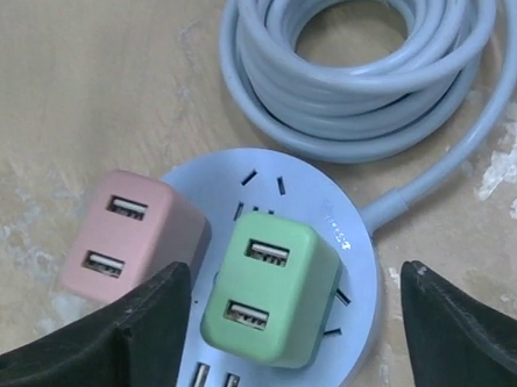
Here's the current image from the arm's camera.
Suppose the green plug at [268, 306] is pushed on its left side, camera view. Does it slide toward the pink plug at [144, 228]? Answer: no
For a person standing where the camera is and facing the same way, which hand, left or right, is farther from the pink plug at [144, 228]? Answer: right
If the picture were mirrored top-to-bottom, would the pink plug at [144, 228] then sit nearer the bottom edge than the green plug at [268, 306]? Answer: yes
